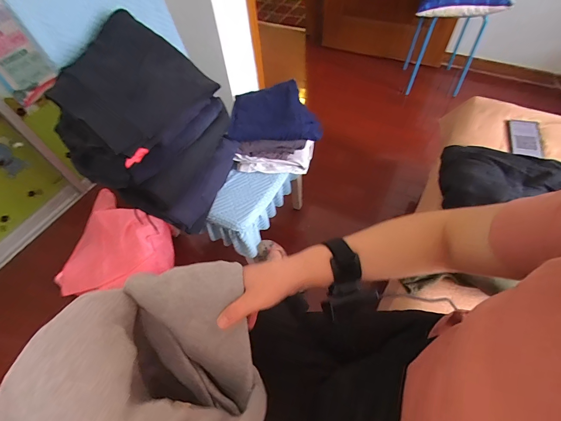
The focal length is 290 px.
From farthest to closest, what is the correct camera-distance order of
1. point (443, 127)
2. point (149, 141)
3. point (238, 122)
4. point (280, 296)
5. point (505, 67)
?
point (505, 67) > point (443, 127) > point (238, 122) > point (149, 141) > point (280, 296)

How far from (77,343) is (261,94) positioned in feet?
2.614

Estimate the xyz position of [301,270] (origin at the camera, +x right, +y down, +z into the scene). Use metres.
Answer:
(0.026, 0.073, 0.362)

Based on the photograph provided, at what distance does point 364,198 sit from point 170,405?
6.979 ft

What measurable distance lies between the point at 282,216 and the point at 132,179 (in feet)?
3.023

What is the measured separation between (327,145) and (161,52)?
1.348 meters

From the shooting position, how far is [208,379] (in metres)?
0.388

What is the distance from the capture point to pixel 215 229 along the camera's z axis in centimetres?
96.2

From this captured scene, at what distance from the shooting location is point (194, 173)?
29.15 inches

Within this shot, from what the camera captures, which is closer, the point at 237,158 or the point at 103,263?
the point at 237,158

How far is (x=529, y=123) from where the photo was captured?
80.7 centimetres

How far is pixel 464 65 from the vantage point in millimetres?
1387

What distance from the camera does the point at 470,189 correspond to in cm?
70.0

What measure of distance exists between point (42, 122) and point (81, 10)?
74.3 centimetres

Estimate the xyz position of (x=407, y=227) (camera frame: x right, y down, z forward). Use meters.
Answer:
(0.161, 0.021, 0.373)

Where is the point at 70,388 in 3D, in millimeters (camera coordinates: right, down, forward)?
(-181, 153, 254)

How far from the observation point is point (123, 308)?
33.2cm

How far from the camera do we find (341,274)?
14.41 inches

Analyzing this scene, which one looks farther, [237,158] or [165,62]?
[237,158]

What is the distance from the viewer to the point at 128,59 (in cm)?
62.1

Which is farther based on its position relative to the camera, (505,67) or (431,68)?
(431,68)

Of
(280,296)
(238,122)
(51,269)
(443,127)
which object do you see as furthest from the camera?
(51,269)

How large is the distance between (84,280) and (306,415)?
1069 millimetres
